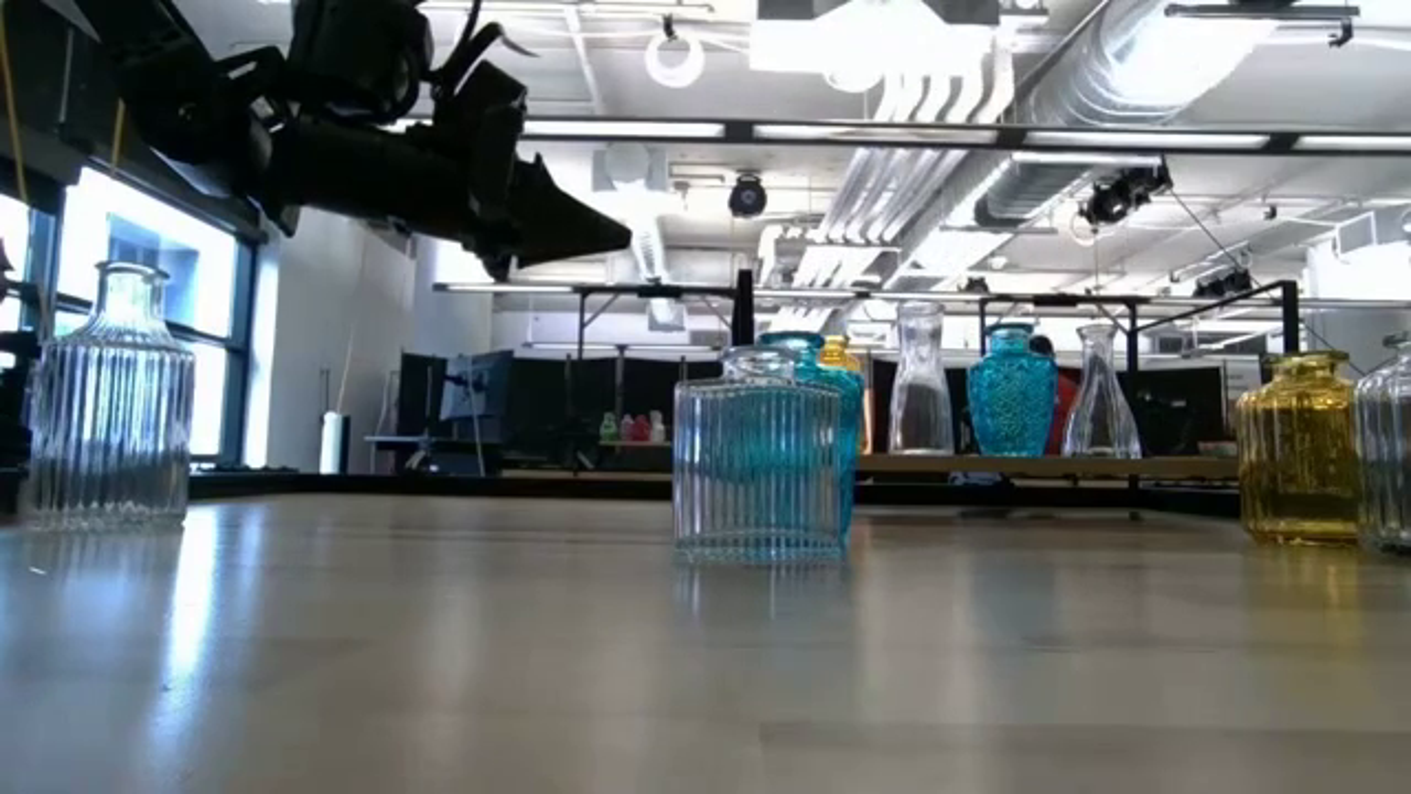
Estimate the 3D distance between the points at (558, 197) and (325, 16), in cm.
16.9
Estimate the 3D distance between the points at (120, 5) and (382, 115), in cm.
13.9
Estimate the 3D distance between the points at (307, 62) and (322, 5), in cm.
3.8
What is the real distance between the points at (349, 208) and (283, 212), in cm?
3.5
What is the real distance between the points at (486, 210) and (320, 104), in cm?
16.3
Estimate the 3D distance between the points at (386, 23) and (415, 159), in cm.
8.7
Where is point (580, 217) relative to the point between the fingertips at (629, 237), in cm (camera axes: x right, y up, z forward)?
-2.9, 0.8, -2.1
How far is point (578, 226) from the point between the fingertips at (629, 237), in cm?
3.7
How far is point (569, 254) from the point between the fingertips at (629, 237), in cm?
4.1
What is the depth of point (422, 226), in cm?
44.2
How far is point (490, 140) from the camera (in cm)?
37.3
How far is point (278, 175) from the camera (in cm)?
41.5
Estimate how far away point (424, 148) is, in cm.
43.2
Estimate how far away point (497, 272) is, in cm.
51.7
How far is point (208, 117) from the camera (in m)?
0.392
